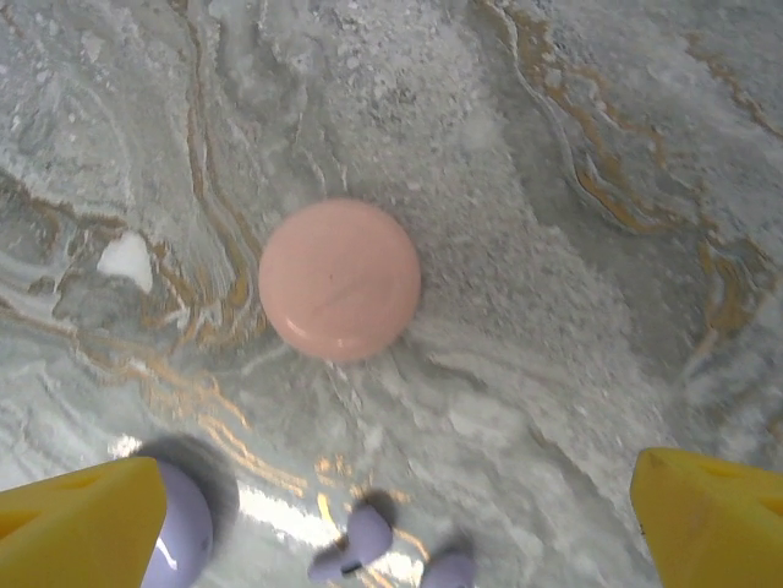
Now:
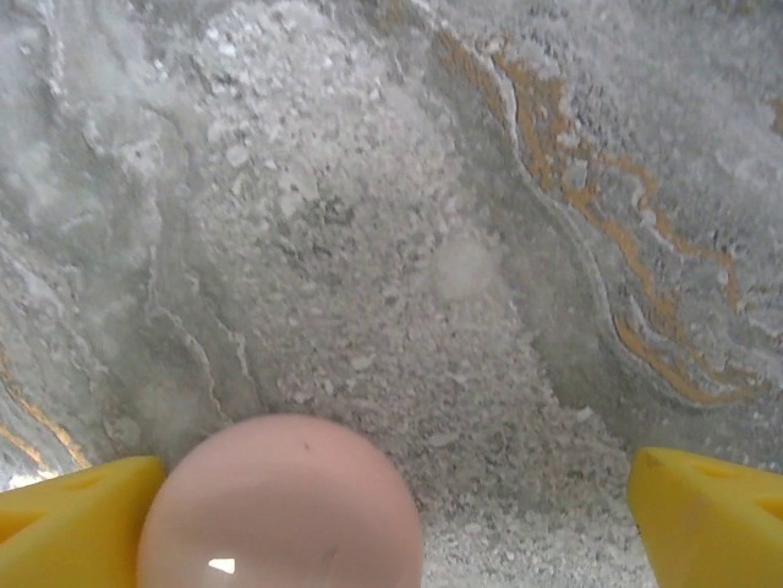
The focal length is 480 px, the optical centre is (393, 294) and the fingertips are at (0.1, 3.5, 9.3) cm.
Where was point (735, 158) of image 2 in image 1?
[661, 70]
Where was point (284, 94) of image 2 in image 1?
[381, 29]
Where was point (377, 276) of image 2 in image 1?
[427, 134]
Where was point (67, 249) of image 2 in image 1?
[255, 112]
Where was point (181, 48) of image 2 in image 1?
[328, 4]
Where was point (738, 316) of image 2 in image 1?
[662, 172]
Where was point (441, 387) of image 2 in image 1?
[461, 205]
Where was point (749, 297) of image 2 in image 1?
[670, 160]
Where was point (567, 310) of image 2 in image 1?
[544, 162]
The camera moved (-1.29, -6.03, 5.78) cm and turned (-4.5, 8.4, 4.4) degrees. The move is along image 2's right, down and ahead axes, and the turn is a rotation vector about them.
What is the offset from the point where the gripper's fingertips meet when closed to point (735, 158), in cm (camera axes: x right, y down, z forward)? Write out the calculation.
Same point in image 1: (661, 70)
Lens distortion: small
Corrected for the turn = (661, 70) rotated by (4.5, -8.4, -4.4) degrees = (565, 22)
Disparity in x = 565 - 735 = -170 px
Pixels from centre = 565 - 393 = 172 px
Depth = (focal length * move right - pixels from centre * move ahead) / disparity = (480 * (-1.29) - 172 * 5.78) / (-170) = (-619.2 - 994.16) / (-170) = -1613.36 / (-170) = 9.5 cm
Right of the camera ≈ 6.9 cm
Down from the camera ≈ -2.7 cm
Offset = (right, down, depth) - fingertips = (6.9, -2.7, 9.5) - (0.1, 3.5, 9.3) = (6.8, -6.2, 0.2) cm
Would closing now pinch that exact spot? no
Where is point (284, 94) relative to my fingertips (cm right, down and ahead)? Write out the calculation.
Same point in image 1: (381, 29)
Lens distortion: small
Corrected for the turn = (381, 29) rotated by (4.5, -8.4, -4.4) degrees = (284, -23)
Disparity in y = -23 - 94 = -117 px
Pixels from centre = -23 - 294 = -317 px
Depth = (focal length * move down - pixels from centre * move ahead) / disparity = (480 * (-6.03) - (-317) * 5.78) / (-117) = (-2894.4 - (-1832.26)) / (-117) = -1062.14 / (-117) = 9.1 cm
Right of the camera = (x - centre x) * depth / focal length = (284 - 393) * 9.1 / 480 = -2.1 cm
Down from the camera = (y - centre y) * depth / focal length = (94 - 294) * 9.1 / 480 = -3.8 cm
Offset = (right, down, depth) - fingertips = (-2.1, -3.8, 9.1) - (0.1, 3.5, 9.3) = (-2.2, -7.3, -0.2) cm
Would closing now pinch that exact spot? no
